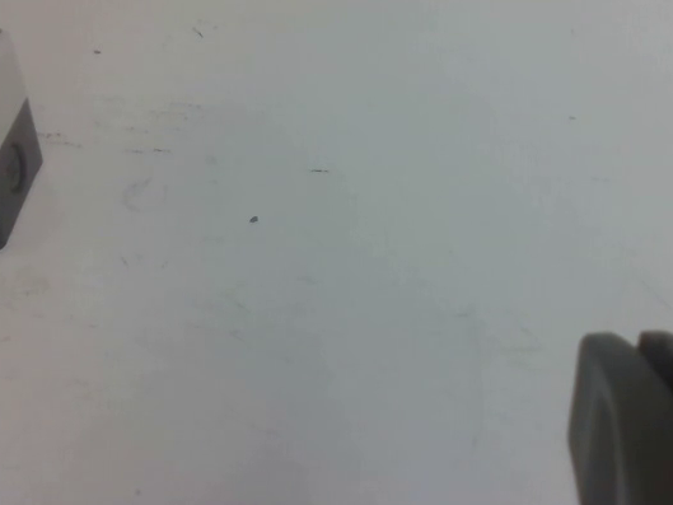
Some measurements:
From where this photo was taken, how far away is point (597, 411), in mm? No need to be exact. 99
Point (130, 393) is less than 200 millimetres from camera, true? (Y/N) N
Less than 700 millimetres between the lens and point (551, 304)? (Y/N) Y
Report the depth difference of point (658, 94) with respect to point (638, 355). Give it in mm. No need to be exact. 333
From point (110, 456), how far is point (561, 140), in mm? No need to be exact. 267
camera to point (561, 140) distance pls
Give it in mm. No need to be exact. 394
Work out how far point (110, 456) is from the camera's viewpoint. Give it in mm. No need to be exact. 250
